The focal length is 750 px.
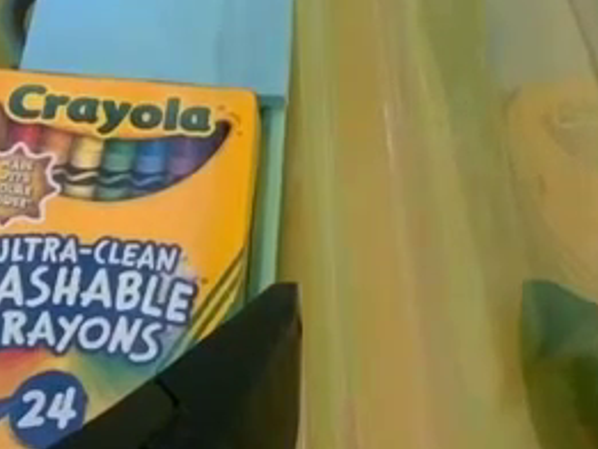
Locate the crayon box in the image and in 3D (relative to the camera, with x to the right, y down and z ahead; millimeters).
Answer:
(76, 262), at (-48, 8, 164)

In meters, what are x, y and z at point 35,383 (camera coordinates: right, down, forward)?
(-0.052, 0.032, 0.153)

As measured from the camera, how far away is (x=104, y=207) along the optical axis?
0.555ft

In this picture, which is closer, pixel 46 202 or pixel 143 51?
pixel 46 202

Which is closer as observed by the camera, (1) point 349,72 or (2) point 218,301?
(2) point 218,301

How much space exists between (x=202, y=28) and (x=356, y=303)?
8.5 cm

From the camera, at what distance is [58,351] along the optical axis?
6.13 inches

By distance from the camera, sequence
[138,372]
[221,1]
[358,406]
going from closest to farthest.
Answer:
[138,372] → [358,406] → [221,1]

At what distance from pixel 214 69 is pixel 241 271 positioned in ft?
0.190

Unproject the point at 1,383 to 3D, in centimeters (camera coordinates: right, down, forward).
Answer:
(-5.9, 3.2, 15.3)

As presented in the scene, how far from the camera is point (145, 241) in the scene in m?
0.167

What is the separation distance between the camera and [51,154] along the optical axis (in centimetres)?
17.3

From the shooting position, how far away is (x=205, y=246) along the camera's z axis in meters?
0.168

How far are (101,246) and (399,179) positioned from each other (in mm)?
82

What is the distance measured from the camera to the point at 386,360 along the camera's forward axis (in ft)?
0.606

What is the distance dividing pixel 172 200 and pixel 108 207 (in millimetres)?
14

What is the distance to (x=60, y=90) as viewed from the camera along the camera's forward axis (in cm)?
17.9

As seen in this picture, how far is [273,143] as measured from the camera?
18.6 centimetres
